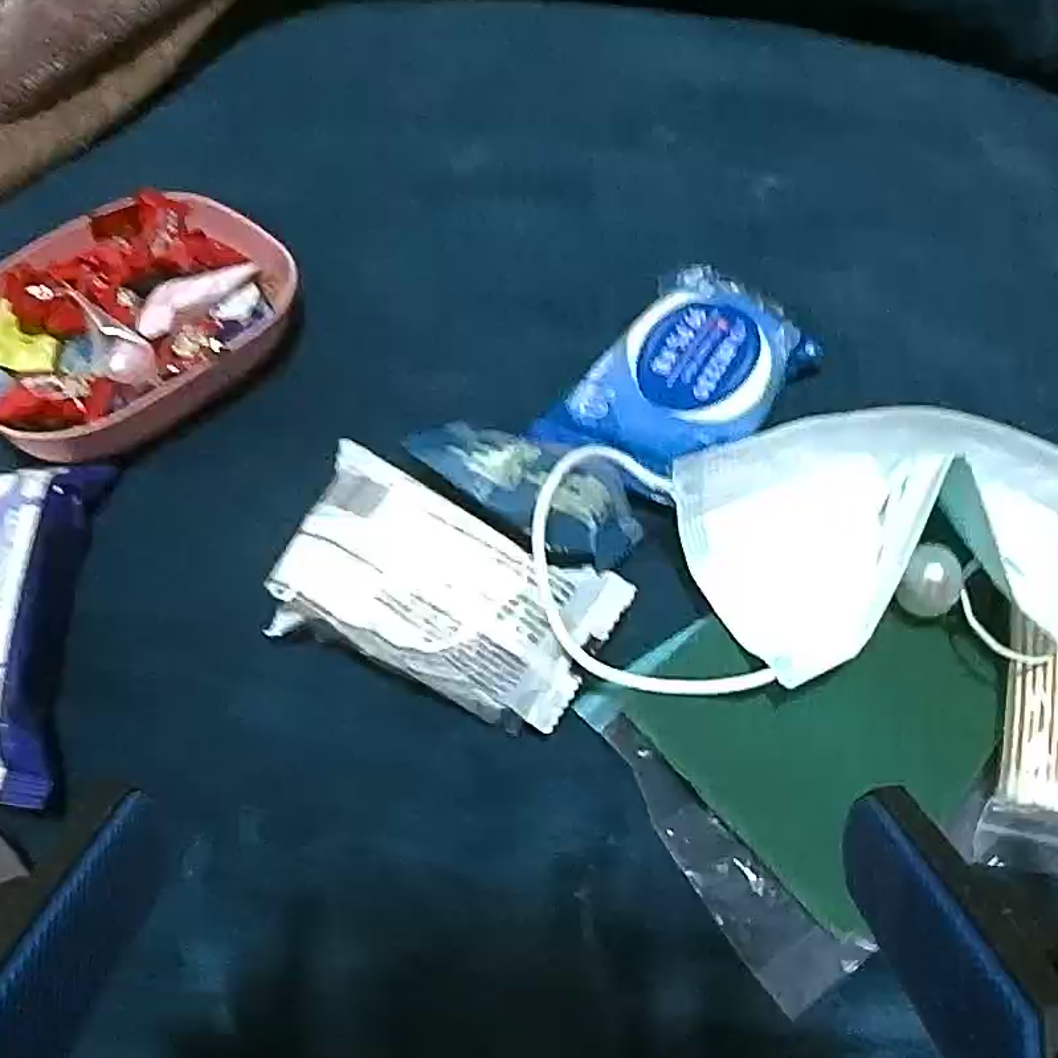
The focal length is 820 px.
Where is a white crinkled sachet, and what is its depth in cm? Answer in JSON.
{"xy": [437, 605], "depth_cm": 22.7}
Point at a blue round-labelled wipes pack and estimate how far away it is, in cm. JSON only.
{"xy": [682, 360], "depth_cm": 27.8}
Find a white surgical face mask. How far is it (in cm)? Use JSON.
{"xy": [861, 539], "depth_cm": 23.8}
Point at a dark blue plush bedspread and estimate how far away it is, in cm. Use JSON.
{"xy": [649, 142], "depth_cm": 41.0}
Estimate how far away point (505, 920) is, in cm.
20.8
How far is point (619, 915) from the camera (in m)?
0.210
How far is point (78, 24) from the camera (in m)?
0.356
